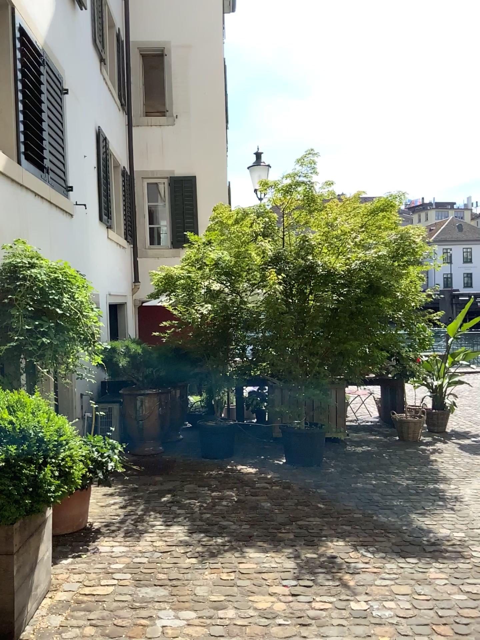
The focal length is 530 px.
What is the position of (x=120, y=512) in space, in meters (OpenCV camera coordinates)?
(-0.96, 1.54, 4.22)

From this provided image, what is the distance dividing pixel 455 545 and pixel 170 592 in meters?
1.97

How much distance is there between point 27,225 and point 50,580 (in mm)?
3013

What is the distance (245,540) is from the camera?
365 centimetres

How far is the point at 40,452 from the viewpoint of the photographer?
255 centimetres

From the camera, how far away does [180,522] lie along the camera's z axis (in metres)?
3.98

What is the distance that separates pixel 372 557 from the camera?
11.1ft

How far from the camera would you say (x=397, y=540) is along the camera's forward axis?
3.66 meters

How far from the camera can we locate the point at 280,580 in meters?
3.07

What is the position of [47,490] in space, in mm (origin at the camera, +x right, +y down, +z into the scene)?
(-934, 830, 2570)

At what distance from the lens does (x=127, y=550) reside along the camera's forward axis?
3475mm

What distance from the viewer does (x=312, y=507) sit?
14.3 ft

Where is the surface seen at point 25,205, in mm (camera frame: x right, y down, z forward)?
(-1919, -1005, 4730)

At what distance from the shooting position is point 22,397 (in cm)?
270
